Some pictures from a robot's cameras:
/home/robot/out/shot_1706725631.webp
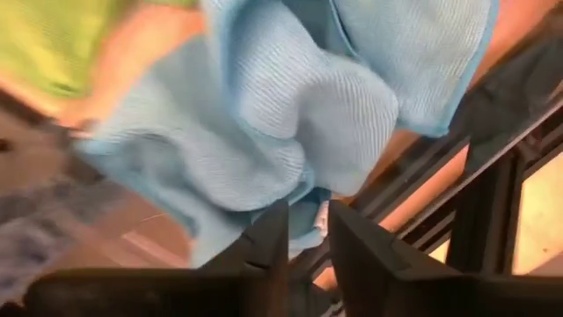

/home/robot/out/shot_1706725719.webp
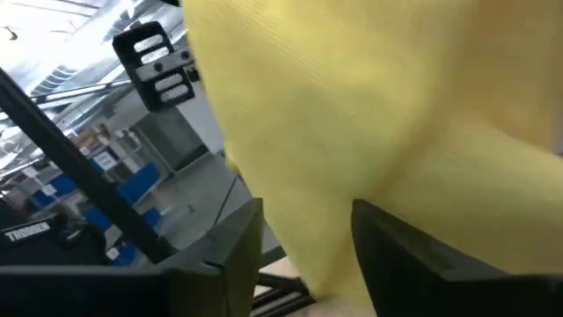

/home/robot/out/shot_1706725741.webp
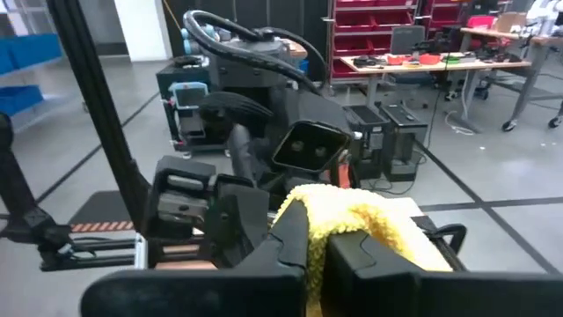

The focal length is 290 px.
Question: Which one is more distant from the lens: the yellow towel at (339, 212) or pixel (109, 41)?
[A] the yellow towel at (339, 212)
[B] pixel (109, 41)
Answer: [B]

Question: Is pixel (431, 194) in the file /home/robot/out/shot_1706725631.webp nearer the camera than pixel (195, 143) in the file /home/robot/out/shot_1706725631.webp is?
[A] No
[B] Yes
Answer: [A]

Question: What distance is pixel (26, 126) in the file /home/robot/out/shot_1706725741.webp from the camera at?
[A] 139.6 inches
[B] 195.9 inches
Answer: [A]

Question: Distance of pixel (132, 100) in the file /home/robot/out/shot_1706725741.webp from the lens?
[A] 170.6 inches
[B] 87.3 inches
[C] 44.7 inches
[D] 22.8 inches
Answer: [A]

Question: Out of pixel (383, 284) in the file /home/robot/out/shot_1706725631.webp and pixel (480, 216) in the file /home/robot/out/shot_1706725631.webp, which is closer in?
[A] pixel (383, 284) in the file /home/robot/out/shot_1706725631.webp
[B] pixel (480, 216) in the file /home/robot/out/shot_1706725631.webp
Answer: [A]

